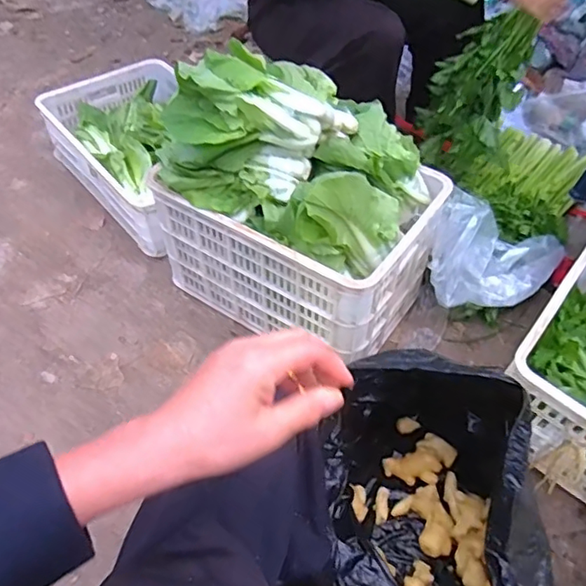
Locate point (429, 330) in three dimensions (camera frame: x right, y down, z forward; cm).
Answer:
(28.6, 7.9, 114.7)

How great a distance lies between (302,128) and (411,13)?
0.699 metres

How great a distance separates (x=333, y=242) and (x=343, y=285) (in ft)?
0.281

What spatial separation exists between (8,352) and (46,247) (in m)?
0.317

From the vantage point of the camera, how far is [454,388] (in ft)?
3.242

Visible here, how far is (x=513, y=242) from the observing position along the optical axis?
114.9cm

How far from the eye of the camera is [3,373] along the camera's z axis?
1117 millimetres

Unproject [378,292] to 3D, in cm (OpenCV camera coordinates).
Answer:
(15.2, -0.1, 97.6)

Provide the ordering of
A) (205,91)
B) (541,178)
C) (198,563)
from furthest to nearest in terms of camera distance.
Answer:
(541,178), (205,91), (198,563)

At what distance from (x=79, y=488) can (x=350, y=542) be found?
0.650 m

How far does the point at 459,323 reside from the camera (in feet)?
3.951

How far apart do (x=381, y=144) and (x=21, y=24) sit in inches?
76.95

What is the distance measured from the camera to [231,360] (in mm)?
342

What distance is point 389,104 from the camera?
1224 mm

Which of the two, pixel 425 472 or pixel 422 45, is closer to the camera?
pixel 425 472

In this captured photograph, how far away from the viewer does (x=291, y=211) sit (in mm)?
962

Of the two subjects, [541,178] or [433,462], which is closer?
[433,462]

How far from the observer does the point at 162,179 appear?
1.045 m

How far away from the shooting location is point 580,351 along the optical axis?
972mm

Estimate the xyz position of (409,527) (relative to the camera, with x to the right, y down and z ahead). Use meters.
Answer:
(0.195, 0.394, 0.920)

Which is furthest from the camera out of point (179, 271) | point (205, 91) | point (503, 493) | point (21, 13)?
point (21, 13)

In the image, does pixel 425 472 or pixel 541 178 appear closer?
pixel 425 472

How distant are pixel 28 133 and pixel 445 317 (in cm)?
137.4
